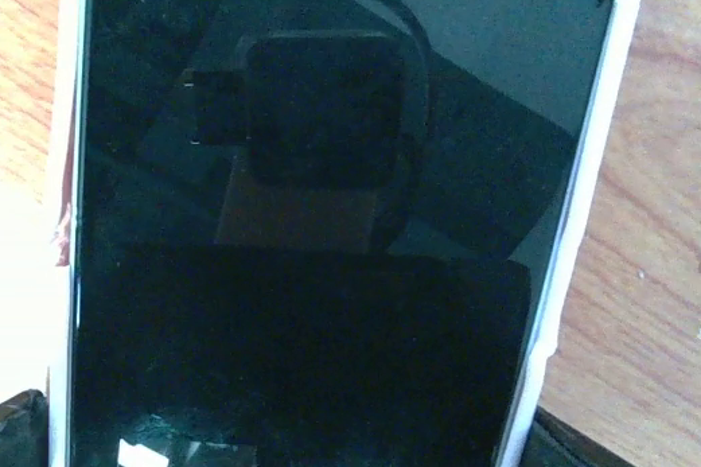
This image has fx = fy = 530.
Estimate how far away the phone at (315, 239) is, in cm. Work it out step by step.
Real span ~ 8.1 cm
Opposite edges: (71, 238), (579, 242)
Apparent span = sqrt((579 - 71)**2 + (242 - 238)**2) = 508 px
Depth = focal length * real span / apparent span = 530 * 8.1 / 508 = 8.5 cm
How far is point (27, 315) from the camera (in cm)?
9.2
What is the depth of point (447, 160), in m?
0.080
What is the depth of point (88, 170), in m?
0.080
